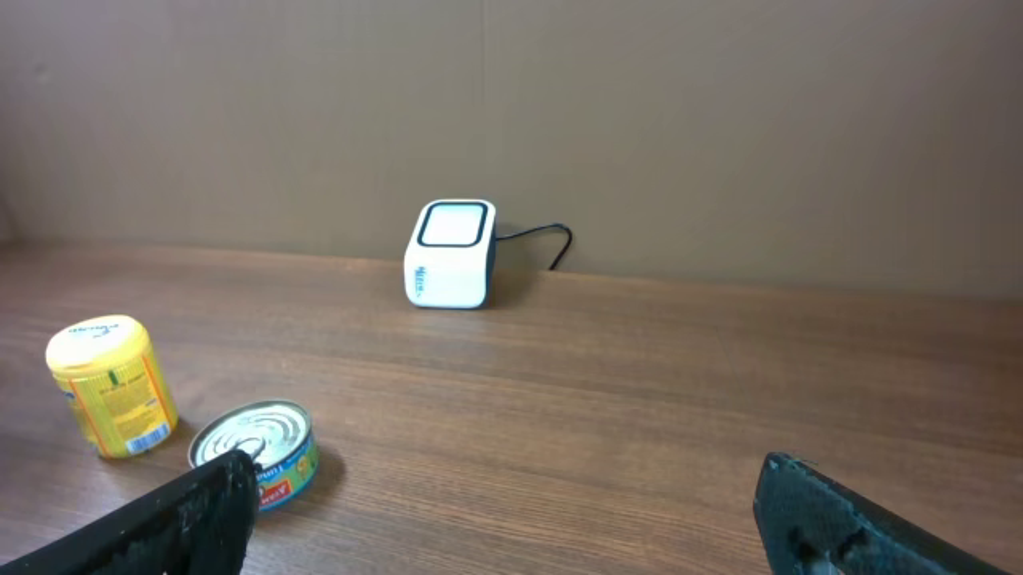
<question>After trading the spots of the white scanner at [449, 254] and the tin can at [101, 358], which way would the white scanner at [449, 254] have moved in the picture, left or right?</question>
<answer>left</answer>
<question>To make space for a caption beside the white scanner at [449, 254], away from the tin can at [101, 358], should the image be padded on the right or left edge?</question>
<answer>right</answer>
<question>Which would a tape measure from the camera show a smaller reading for, the tin can at [101, 358] or the white scanner at [449, 254]?</question>
<answer>the tin can</answer>
